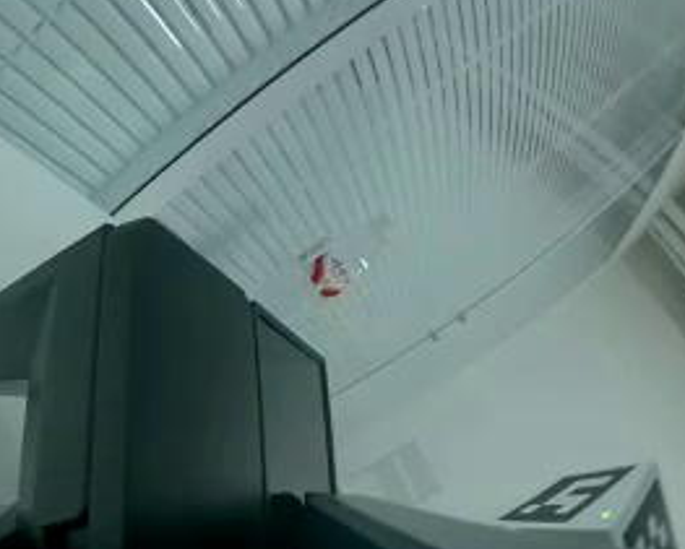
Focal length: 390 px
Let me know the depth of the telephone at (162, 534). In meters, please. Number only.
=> 0.07
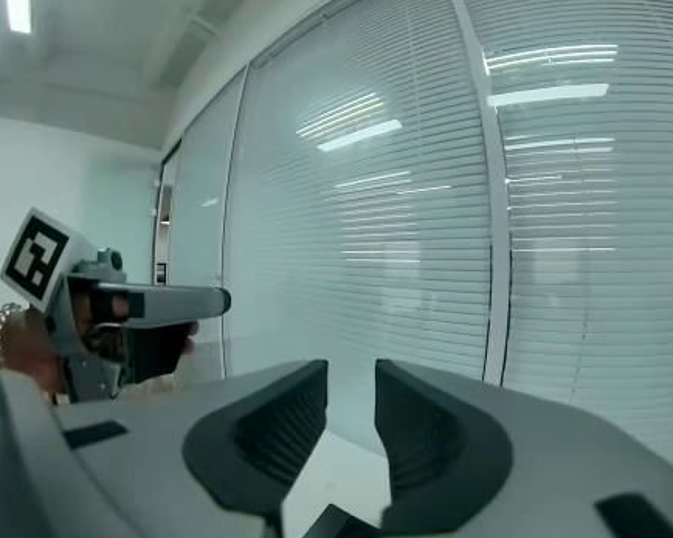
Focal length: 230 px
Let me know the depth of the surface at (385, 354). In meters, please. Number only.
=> 0.58
